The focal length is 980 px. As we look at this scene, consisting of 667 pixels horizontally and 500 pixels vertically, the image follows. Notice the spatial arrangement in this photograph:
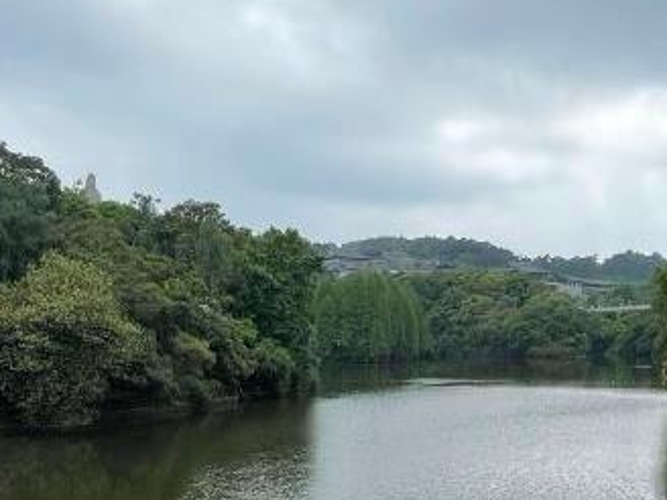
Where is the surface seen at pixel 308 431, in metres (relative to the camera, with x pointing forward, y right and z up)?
(34.34, -0.90, -6.45)

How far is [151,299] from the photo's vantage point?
40.4 metres

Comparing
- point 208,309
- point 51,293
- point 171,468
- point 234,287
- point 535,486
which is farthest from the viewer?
point 234,287

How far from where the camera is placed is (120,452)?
98.1 feet

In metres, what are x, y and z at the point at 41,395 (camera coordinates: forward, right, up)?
(34.53, -10.25, -5.13)

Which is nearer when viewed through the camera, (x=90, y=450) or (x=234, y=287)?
(x=90, y=450)

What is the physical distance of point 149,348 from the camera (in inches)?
1519

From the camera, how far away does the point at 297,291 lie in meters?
56.6

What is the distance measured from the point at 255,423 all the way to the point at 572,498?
62.5 ft

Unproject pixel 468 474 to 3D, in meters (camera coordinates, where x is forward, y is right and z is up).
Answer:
(23.86, 3.36, -5.58)

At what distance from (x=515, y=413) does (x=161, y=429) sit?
47.0 ft

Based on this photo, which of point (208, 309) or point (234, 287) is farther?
point (234, 287)

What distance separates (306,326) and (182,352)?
1665 cm

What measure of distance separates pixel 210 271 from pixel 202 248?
1.22 m

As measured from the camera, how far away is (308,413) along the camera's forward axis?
4177 cm

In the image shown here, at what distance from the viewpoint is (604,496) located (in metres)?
20.5

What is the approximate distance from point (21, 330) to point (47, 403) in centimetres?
277

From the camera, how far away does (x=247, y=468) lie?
2579 cm

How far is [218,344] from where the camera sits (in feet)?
146

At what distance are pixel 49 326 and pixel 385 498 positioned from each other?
17.8 m

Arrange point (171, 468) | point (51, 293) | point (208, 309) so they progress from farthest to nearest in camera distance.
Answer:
point (208, 309), point (51, 293), point (171, 468)

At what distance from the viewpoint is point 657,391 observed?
51.0 meters

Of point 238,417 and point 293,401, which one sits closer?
point 238,417
